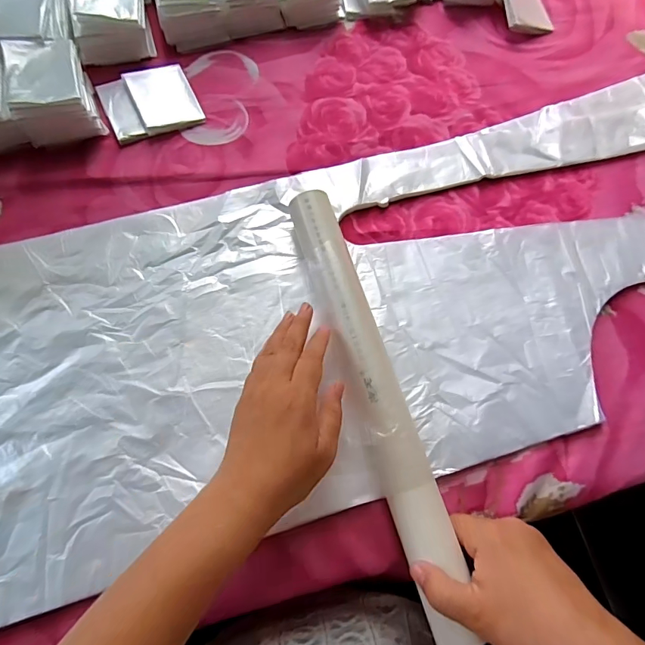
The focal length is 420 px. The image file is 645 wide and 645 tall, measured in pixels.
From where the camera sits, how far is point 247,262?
395 millimetres

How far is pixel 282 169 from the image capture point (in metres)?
0.424

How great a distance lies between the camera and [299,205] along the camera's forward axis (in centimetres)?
37.9

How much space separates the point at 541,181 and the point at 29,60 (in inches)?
20.68

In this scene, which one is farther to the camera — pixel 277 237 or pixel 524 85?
pixel 524 85

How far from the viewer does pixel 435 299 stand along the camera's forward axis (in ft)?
1.280

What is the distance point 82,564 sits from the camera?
1.042 ft

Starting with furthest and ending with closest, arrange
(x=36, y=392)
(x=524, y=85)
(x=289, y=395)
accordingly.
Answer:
1. (x=524, y=85)
2. (x=36, y=392)
3. (x=289, y=395)

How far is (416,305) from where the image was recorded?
0.388m

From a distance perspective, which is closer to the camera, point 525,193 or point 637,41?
point 525,193

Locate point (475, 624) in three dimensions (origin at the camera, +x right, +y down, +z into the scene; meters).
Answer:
(0.094, 0.185, 0.269)

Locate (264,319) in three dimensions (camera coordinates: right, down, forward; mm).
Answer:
(-53, -4, 379)

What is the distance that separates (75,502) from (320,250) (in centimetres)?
27.7

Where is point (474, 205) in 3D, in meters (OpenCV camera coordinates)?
(0.155, -0.120, 0.428)

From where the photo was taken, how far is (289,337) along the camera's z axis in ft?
1.071

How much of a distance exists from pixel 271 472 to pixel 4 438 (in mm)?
225

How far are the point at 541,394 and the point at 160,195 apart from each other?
0.401 m

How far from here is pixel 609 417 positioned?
370 millimetres

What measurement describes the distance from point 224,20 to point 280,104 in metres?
0.120

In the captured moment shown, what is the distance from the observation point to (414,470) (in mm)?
314

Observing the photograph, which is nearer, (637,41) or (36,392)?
(36,392)

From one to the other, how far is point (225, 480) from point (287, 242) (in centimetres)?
21.8

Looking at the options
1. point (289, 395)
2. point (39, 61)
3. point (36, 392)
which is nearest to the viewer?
point (289, 395)
